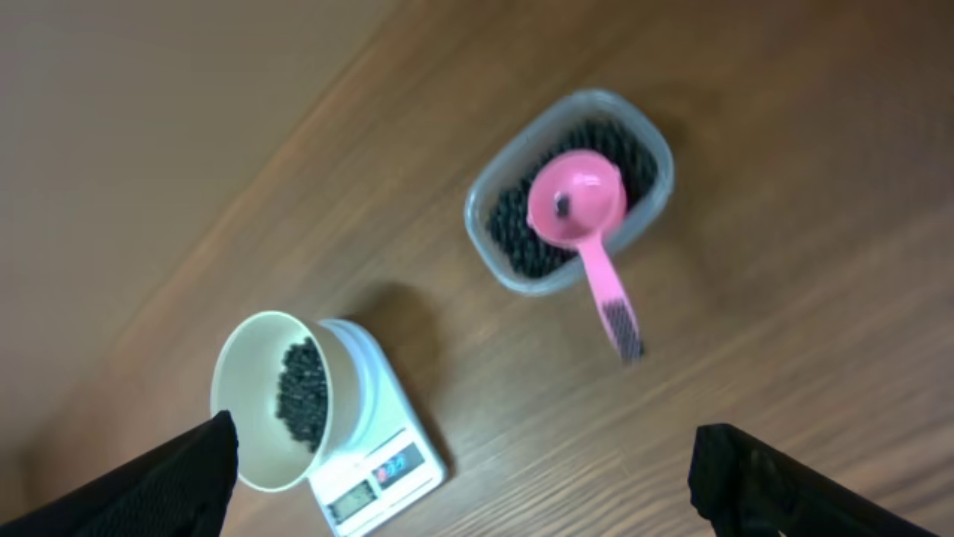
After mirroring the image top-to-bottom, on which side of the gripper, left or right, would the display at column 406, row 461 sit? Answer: left
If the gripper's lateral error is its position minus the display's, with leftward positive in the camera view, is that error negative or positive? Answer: negative
